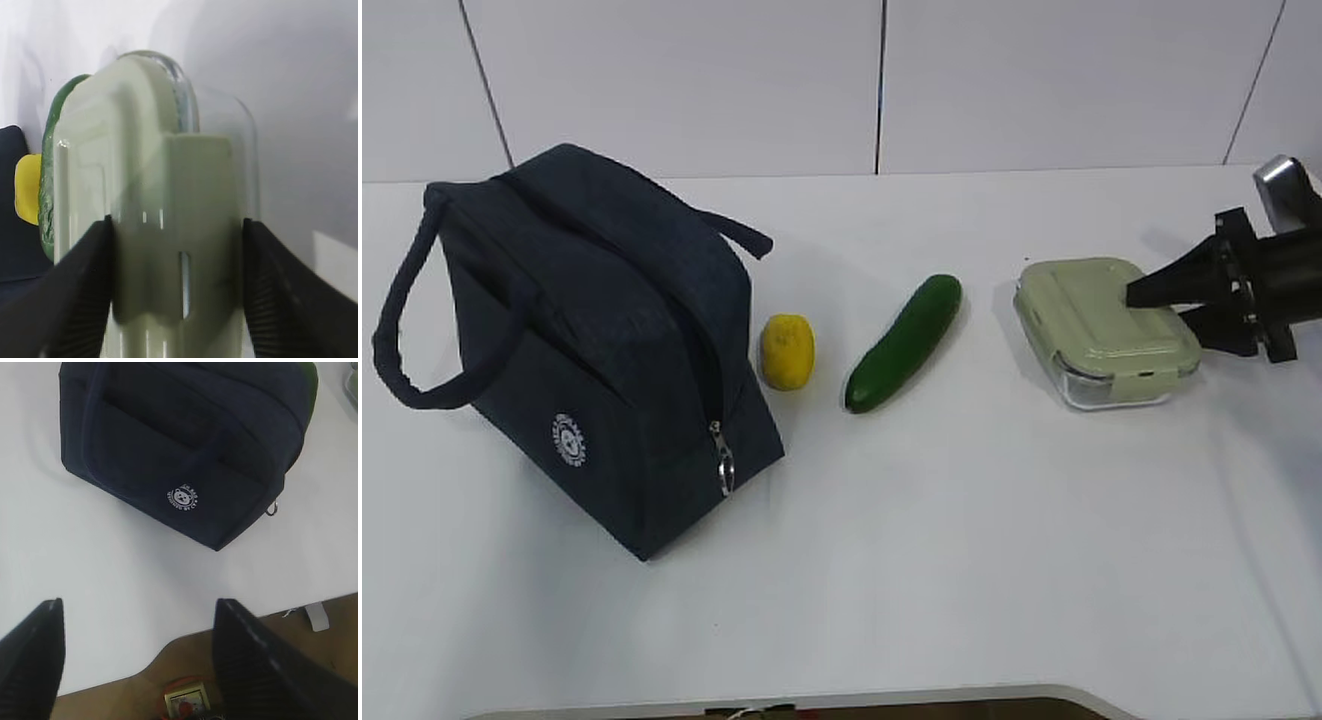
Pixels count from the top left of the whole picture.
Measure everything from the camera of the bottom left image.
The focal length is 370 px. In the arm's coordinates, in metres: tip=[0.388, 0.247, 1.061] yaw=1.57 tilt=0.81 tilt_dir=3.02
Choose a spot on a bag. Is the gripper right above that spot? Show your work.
Bag: pixel (193, 436)
Going straight down, the gripper lands at: (100, 679)
Offset right in the picture ≈ 0.067 m
Offset up in the picture ≈ 0.195 m
Picture right, in the arm's axes = (cos(yaw), sin(yaw)) = (cos(1.57), sin(1.57)) = (0.001, 1.000)
Picture up, in the arm's axes = (-sin(yaw), cos(yaw)) = (-1.000, 0.001)
Move = offset right × picture right + offset up × picture up = 0.067 × (0.001, 1.000) + 0.195 × (-1.000, 0.001) = (-0.195, 0.067) m
New position = tip + move = (0.388, 0.247) + (-0.195, 0.067) = (0.193, 0.314) m
Length of the move = √((-0.195)² + 0.067²) = 0.206 m
Lined up (within 0.02 m)? 0.206 ≥ 0.02, so no
